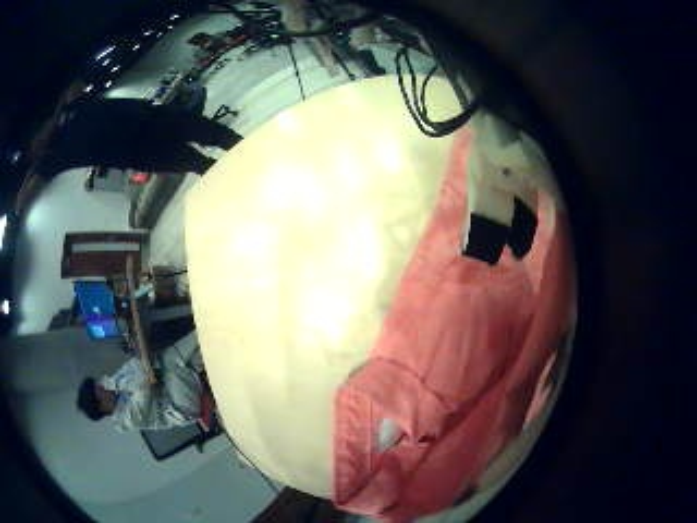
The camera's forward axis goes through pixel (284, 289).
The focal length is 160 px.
> What is the depth separation between pixel (332, 214) and pixel (240, 321), the farther of the two? A rough figure will do.
by 90 mm
> From the camera, how far is pixel (201, 345)? A rough figure will do.
Close to 328 mm.
> Which one is closer to the lens, pixel (277, 402) or pixel (369, 336), in this image?
Pixel (369, 336).
> Depth estimate for pixel (234, 306), please. A rough figure will do.
246 mm or so.
> How far is it from pixel (201, 345) over to pixel (277, 402)? A rough figure will do.
It's about 212 mm.
> What is the Euclidean distance between pixel (240, 321) and pixel (279, 417)? A rough figure will do.
168 mm
